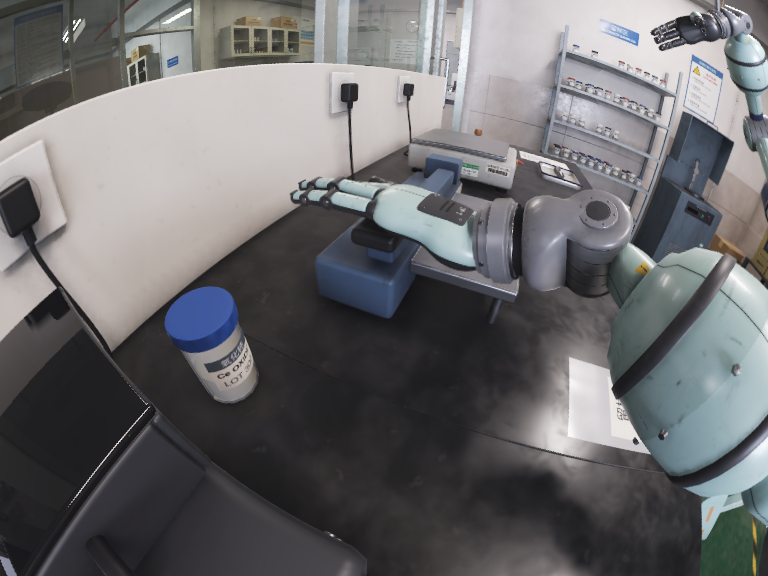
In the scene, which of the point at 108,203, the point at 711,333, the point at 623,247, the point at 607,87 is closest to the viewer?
the point at 711,333

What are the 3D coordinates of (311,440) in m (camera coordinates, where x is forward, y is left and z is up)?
(0.216, 0.057, -0.120)

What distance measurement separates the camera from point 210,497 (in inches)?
3.71

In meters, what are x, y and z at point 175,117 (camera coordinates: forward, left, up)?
(0.246, 0.232, 0.189)

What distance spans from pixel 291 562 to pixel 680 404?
17.8 cm

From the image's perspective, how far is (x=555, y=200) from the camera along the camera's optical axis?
17.4cm

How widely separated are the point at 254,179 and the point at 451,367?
1.218 feet

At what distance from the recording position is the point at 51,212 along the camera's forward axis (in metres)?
0.15

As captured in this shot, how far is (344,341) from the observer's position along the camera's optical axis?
29.9cm

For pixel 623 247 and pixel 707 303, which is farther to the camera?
pixel 623 247

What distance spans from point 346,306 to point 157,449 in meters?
0.27

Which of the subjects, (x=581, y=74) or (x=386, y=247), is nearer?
(x=386, y=247)

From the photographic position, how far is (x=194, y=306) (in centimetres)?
19.9

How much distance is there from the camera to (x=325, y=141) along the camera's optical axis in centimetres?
53.8

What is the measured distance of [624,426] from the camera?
0.712 ft

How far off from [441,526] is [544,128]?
309.7 centimetres

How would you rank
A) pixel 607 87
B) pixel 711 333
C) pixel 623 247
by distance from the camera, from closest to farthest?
pixel 711 333 → pixel 623 247 → pixel 607 87

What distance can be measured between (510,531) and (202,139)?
493mm

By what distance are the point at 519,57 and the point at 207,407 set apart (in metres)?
3.16

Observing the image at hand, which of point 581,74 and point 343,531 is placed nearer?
point 343,531

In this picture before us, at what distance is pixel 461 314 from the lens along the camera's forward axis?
13.29 inches

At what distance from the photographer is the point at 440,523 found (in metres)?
0.17

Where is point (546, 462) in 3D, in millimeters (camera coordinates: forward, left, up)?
(201, -136, -146)
